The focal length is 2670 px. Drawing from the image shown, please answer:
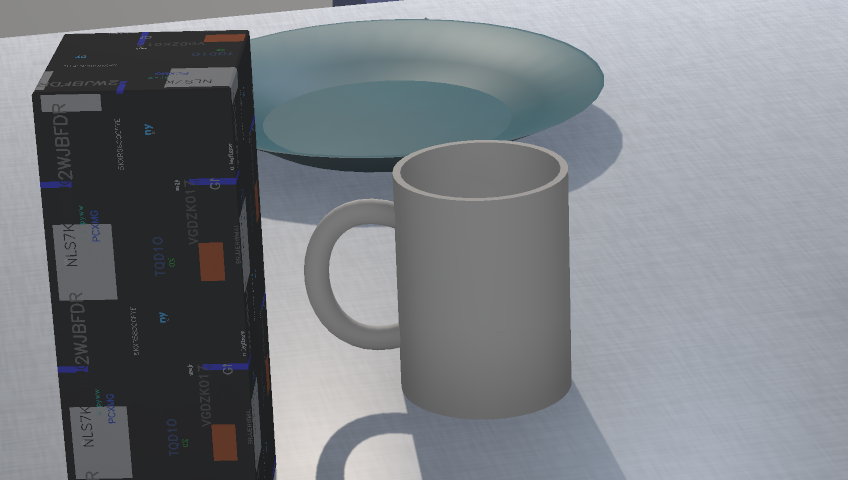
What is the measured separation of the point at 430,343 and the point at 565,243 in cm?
6.6

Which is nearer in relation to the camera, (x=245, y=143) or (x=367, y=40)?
(x=245, y=143)

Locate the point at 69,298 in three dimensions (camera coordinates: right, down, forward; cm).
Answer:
(-12.2, 2.0, 91.8)

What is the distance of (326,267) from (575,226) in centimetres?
21.0

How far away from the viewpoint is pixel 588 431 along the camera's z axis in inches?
40.65

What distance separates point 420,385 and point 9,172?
1.165ft

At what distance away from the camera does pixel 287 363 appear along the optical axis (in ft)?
3.616

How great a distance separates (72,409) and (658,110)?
526 millimetres

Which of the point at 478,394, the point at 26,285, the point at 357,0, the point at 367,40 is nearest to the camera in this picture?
the point at 478,394

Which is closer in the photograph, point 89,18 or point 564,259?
point 564,259

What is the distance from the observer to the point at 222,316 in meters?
0.918

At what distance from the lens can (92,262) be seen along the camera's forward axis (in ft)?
2.994

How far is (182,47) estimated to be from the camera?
3.057ft

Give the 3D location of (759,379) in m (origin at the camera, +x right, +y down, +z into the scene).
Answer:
(0.135, 0.056, 1.071)

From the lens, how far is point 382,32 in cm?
145.8

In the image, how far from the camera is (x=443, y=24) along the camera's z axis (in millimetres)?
1458

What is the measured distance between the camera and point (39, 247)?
1.233 metres
